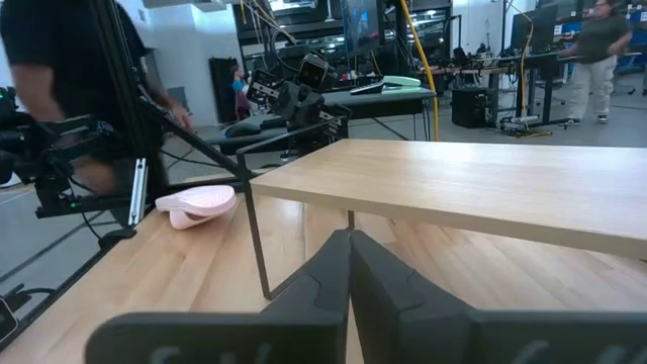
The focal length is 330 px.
the shelf board at (x=485, y=187) depth estimate (inches) = 10.1
far object the spot at pixel (x=639, y=128) vs the spot at pixel (x=382, y=70) = spot at pixel (x=639, y=128)
farther object (the spot at pixel (x=376, y=145) | the spot at pixel (x=485, y=171)) = spot at pixel (x=376, y=145)
the spot at pixel (x=639, y=283) camera distance (inches) = 13.2
